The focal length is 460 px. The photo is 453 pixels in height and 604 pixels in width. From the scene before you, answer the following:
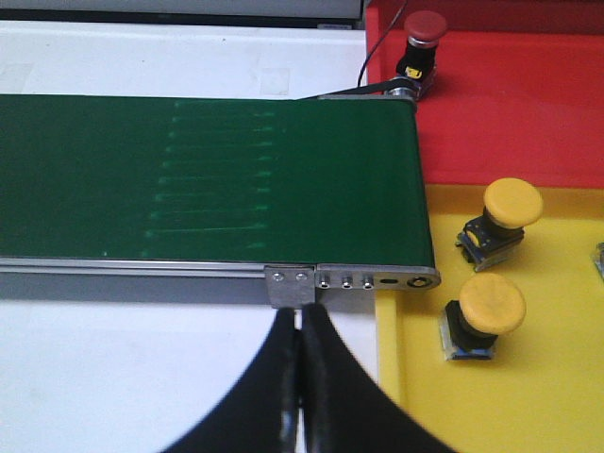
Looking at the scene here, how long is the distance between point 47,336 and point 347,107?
0.288 metres

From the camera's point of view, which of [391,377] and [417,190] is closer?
[391,377]

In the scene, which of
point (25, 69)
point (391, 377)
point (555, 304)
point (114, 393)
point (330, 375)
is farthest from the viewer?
point (25, 69)

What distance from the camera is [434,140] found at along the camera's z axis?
0.441 m

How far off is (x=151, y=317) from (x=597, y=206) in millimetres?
367

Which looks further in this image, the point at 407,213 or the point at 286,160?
the point at 286,160

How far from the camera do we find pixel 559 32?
0.518 m

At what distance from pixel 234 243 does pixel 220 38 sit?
0.318m

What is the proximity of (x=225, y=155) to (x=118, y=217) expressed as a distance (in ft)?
0.287

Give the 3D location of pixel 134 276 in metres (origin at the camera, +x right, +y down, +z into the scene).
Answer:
(-0.112, 0.042, 0.319)

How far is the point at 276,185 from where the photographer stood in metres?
0.334

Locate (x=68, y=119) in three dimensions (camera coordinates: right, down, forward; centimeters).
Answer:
(-18.1, -7.6, 36.8)

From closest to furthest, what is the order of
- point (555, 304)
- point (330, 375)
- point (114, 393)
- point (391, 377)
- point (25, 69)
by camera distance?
point (330, 375), point (391, 377), point (114, 393), point (555, 304), point (25, 69)

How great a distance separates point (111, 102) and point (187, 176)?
102 millimetres

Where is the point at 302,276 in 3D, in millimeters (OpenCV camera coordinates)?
(2, 40, 306)

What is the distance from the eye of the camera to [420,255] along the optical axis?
0.301 metres

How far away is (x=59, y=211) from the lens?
1.060ft

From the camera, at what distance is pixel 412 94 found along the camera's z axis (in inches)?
15.05

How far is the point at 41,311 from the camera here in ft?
1.182

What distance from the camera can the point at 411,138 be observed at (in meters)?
0.353

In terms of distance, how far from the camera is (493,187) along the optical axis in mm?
320

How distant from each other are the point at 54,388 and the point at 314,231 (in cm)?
21.4

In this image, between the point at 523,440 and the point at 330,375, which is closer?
the point at 330,375
